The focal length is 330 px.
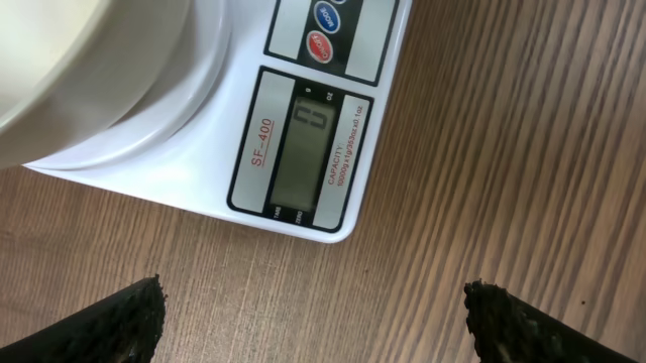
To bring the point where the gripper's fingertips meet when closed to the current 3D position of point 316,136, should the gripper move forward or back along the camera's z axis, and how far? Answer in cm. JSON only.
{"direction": "forward", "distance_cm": 5.9}

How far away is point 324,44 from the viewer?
0.152 m

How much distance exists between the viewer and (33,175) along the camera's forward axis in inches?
6.80

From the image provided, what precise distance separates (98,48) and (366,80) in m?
0.108

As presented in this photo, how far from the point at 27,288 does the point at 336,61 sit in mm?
202

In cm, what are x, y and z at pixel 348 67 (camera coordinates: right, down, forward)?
(1.2, -5.4, 15.4)

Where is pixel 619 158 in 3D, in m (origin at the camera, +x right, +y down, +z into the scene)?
(0.157, -0.013, 0.173)

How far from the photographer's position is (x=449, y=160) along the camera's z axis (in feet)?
0.566

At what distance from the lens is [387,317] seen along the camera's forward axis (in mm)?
176

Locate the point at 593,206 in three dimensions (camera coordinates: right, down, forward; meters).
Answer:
(0.144, 0.013, 0.174)

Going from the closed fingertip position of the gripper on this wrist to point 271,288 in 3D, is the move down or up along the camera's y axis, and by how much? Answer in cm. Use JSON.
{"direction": "down", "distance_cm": 2.3}

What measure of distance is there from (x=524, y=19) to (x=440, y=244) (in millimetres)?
126

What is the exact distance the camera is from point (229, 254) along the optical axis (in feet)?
0.572

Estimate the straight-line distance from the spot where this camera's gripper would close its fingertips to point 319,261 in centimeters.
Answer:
8.0

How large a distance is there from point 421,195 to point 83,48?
150 mm

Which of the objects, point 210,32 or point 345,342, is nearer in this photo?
point 210,32

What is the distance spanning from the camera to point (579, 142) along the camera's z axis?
6.79 inches

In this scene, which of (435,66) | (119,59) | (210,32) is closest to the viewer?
(119,59)

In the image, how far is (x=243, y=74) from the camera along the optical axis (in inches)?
5.87

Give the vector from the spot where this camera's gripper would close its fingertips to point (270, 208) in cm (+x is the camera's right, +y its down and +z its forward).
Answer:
(-2.4, -2.2, 5.9)

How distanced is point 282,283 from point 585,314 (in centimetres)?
16.6

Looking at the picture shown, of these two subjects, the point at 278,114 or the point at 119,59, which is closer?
the point at 119,59

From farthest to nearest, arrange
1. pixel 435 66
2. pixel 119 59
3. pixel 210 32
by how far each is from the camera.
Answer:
1. pixel 435 66
2. pixel 210 32
3. pixel 119 59

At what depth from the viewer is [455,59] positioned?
0.559 ft

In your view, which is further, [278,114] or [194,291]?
[194,291]

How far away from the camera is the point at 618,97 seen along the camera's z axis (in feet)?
0.564

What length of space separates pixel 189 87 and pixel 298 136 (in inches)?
2.02
